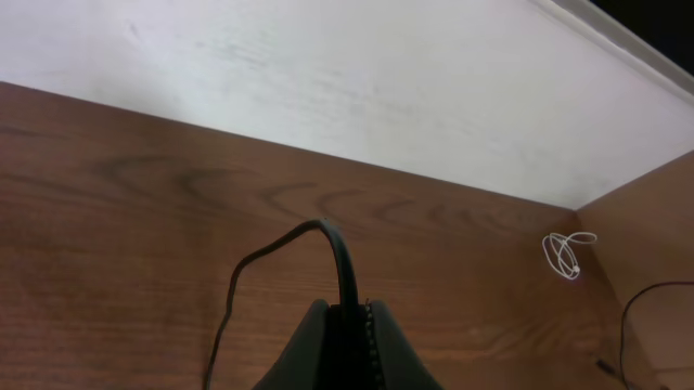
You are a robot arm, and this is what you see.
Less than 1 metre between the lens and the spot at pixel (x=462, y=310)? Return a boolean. true
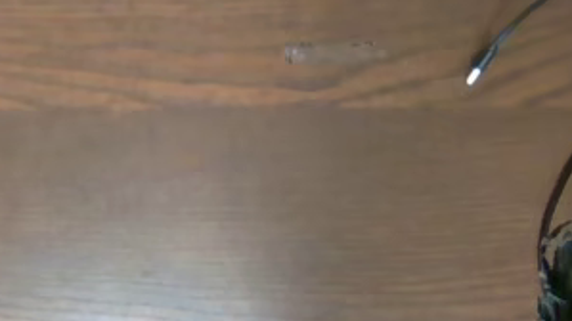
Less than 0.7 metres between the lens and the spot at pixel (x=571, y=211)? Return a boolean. true
